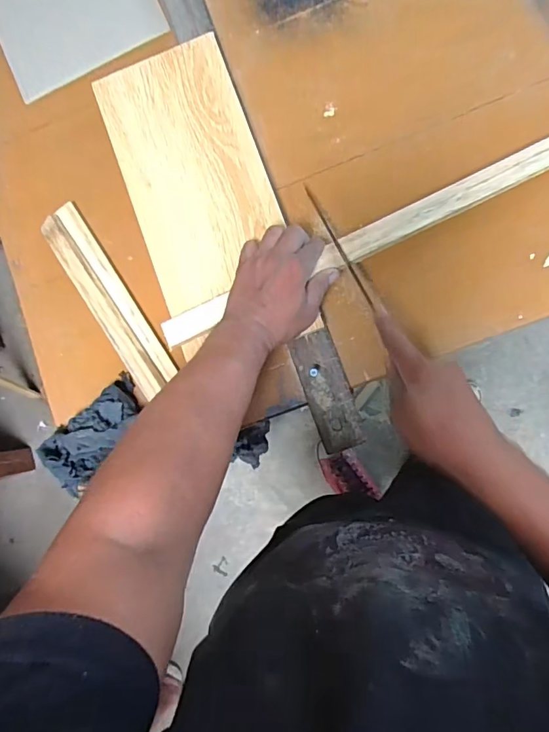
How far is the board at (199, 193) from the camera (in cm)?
53.6
